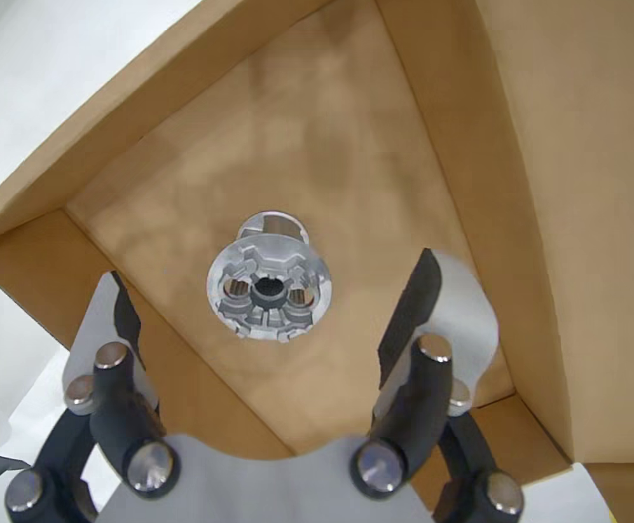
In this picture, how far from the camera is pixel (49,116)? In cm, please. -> The depth of pixel (49,116) is 14.6 cm.
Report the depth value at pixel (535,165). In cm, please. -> The range from the camera to pixel (535,165) is 10.0 cm.
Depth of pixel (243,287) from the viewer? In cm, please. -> The range from the camera to pixel (243,287) is 14.3 cm.
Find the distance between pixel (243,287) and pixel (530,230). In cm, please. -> The direct distance between pixel (243,287) and pixel (530,230) works out to 12.2 cm.
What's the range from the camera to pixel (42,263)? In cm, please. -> Looking through the camera, pixel (42,263) is about 14.0 cm away.
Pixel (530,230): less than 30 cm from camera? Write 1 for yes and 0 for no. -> 1
